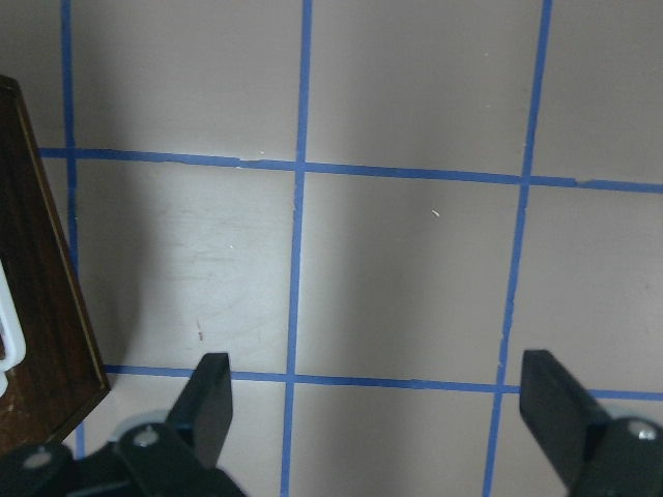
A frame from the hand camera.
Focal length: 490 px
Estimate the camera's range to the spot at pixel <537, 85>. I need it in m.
0.493 meters
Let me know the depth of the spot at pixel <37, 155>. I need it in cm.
49.5 centimeters
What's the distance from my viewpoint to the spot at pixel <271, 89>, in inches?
19.4 inches
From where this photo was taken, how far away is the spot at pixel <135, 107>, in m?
0.494 meters
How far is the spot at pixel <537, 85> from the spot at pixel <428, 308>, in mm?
257 millimeters
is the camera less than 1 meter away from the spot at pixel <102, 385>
yes
